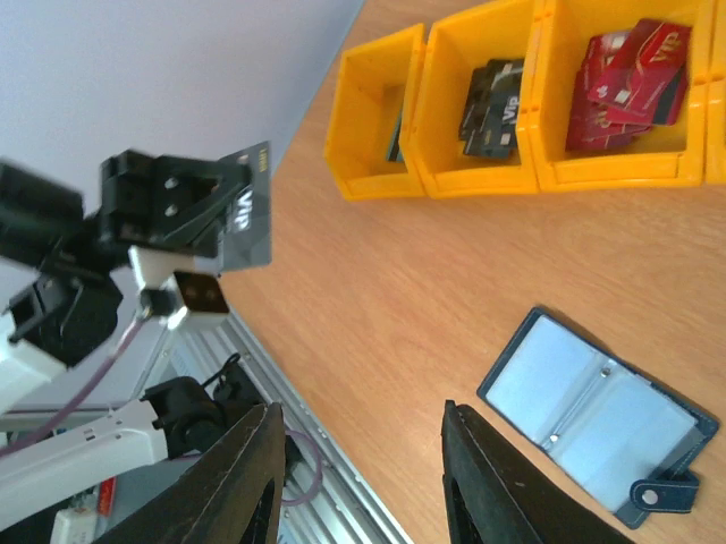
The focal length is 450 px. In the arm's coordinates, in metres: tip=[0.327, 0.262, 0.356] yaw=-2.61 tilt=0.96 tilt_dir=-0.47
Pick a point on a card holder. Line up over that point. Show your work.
Card holder: at (624, 436)
Where the gripper would land: (627, 416)
Offset right in the picture ≈ -0.004 m
Offset up in the picture ≈ -0.015 m
Picture right, in the arm's axes = (cos(yaw), sin(yaw)) = (cos(-2.61), sin(-2.61)) = (-0.862, -0.507)
Picture up, in the arm's axes = (-sin(yaw), cos(yaw)) = (0.507, -0.862)
Move = offset right × picture right + offset up × picture up = -0.004 × (-0.862, -0.507) + (-0.015) × (0.507, -0.862) = (-0.004, 0.015) m
New position = tip + move = (0.327, 0.262) + (-0.004, 0.015) = (0.323, 0.277) m
Length of the move = √((-0.004)² + 0.015²) = 0.016 m
Lined up already (within 0.02 m)? 0.016 < 0.02, so yes
